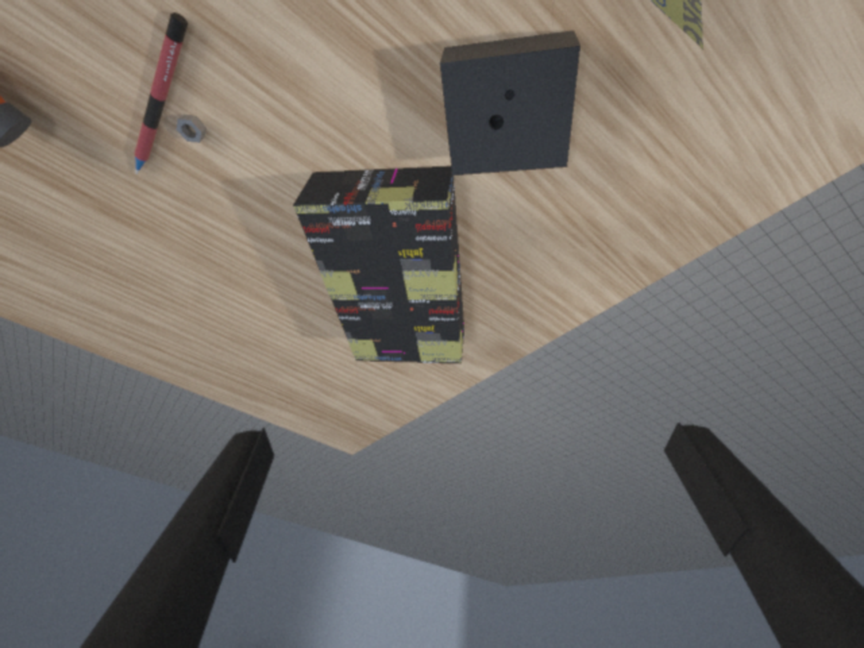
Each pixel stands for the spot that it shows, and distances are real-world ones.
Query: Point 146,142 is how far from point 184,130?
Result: 34mm
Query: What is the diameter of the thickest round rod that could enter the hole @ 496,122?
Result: 9mm
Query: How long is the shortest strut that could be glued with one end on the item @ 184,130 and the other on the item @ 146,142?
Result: 11mm
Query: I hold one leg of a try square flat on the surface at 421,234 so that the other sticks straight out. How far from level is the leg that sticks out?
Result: 90 deg
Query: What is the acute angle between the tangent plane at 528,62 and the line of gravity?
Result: 90 deg
